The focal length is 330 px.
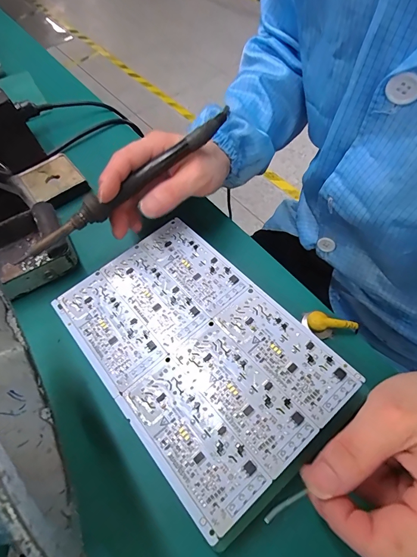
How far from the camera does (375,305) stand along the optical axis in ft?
1.284

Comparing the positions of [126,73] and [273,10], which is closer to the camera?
[273,10]

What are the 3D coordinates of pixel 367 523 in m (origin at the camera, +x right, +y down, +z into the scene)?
(0.075, 0.116, 0.157)

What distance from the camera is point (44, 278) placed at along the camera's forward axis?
31.1 cm

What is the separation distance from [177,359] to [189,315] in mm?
36

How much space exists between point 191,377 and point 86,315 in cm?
10.3

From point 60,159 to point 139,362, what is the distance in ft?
0.950

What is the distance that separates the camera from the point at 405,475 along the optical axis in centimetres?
18.4

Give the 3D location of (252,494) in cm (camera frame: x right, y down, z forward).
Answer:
(2.6, 12.6, 19.3)

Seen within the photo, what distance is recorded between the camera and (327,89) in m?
0.293

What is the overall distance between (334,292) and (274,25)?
0.315 meters

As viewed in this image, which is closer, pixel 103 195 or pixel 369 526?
pixel 369 526

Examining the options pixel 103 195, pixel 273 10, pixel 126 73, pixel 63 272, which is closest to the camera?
pixel 103 195

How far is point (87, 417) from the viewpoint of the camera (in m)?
0.249

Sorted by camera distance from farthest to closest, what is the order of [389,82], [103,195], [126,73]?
[126,73] → [103,195] → [389,82]

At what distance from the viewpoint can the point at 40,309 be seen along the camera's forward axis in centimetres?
30.5

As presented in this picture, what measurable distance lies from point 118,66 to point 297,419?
2.408m

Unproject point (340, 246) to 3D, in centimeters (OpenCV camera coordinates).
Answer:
(15.0, -3.6, 37.6)

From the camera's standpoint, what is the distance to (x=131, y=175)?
0.271 meters

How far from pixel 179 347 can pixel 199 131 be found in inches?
7.02

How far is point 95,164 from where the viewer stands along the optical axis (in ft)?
1.528

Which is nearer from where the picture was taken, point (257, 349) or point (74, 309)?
point (257, 349)

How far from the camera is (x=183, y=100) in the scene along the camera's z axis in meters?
1.817
